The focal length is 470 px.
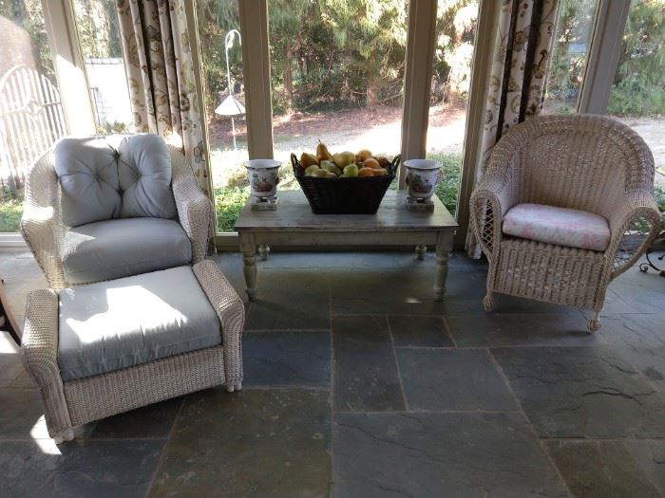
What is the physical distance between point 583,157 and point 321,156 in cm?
141

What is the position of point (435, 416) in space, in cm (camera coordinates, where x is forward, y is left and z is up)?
(175, -39, -63)

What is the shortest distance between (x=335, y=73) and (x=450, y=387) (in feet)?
6.02

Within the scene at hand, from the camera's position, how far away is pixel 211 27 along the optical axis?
101 inches

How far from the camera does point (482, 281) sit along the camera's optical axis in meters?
2.75

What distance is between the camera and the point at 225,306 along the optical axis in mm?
1712

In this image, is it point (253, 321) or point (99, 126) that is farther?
point (99, 126)

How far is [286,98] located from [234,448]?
6.40 feet

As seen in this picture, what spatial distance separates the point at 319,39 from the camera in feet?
8.64

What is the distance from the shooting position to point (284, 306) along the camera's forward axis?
8.14 ft

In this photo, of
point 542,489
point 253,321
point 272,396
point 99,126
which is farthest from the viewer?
point 99,126

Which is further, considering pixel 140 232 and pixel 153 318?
pixel 140 232

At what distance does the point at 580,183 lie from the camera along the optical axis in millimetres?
2527

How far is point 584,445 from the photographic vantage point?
5.36ft

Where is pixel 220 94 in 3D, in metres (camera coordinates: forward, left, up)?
(2.72, 0.65, 0.90)

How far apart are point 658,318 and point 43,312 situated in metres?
2.80

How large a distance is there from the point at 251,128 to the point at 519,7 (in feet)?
5.18

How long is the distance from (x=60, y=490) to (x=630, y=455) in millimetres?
1875

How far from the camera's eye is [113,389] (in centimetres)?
162

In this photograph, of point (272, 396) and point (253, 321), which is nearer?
point (272, 396)

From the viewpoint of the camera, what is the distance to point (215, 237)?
10.1 feet

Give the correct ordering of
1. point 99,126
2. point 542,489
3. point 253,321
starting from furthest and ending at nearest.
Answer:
point 99,126 → point 253,321 → point 542,489

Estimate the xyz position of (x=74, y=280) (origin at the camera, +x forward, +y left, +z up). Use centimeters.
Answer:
(205, 113, -14)
